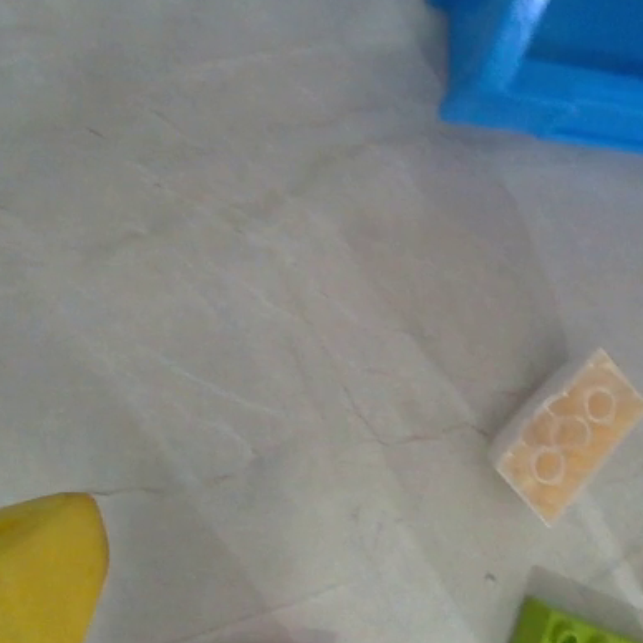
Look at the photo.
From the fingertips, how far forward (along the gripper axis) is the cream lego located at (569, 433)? Around 12.9 centimetres
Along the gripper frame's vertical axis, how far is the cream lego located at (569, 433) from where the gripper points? Down by 8.8 centimetres
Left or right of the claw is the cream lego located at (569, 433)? Right
